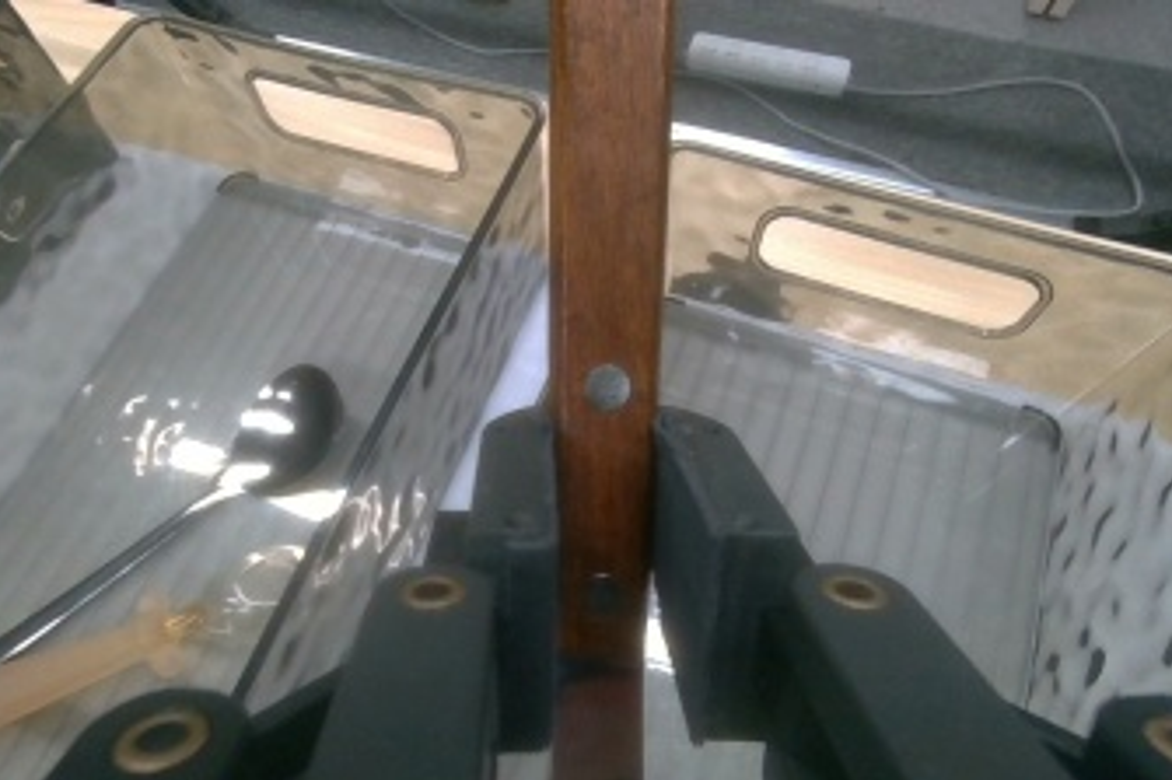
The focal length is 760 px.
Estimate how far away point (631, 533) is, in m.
0.088
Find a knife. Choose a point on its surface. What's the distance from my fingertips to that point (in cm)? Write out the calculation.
Where the fingertips would meet: at (594, 464), depth ≈ 11.2 cm
Knife: at (606, 264), depth ≈ 8.0 cm
Forward = object depth − fingertip depth = 8.0 − 11.2 = -3.2 cm
Right of the fingertips ≈ -0.1 cm
Down from the fingertips ≈ -2.3 cm
Distance = √(forward² + right² + down²) = √((-3.2)² + (-0.1)² + (-2.3)²) = 3.9 cm
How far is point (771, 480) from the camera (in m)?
0.256
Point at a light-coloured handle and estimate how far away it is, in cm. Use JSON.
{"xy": [19, 687], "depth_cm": 22.3}
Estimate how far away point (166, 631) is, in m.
0.230
